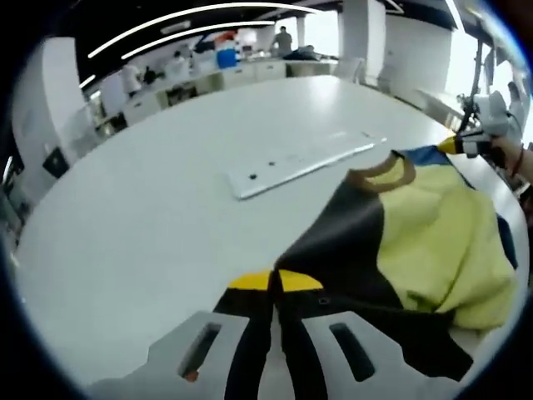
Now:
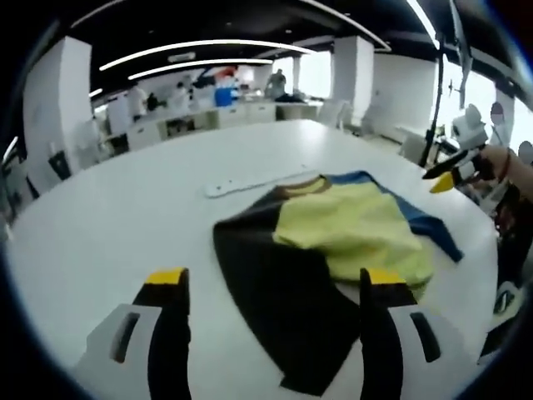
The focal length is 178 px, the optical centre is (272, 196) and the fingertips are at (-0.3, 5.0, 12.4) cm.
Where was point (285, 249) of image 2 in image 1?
[418, 316]
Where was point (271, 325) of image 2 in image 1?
out of view
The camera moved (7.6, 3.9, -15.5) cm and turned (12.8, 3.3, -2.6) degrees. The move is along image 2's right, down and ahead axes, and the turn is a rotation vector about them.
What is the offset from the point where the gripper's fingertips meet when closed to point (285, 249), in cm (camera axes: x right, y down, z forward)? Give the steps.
Match in image 1: (418, 316)
Lens distortion: too large to triangulate
Depth by eye: about 20.2 cm
Right of the camera: about 1.5 cm
Down from the camera: about 6.2 cm
From the fingertips = (right, down, depth) - fingertips = (1.5, 6.2, 20.2) - (-0.3, 5.0, 12.4) = (1.8, 1.2, 7.8) cm
Between the fingers? no
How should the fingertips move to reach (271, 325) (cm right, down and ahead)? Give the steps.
Match in image 1: out of view, so can't triangulate
Depth by eye: about 14.5 cm
Right of the camera: about -0.1 cm
Down from the camera: about 13.1 cm
From the fingertips = (right, down, depth) - fingertips = (-0.1, 13.1, 14.5) - (-0.3, 5.0, 12.4) = (0.2, 8.1, 2.1) cm
Between the fingers? no
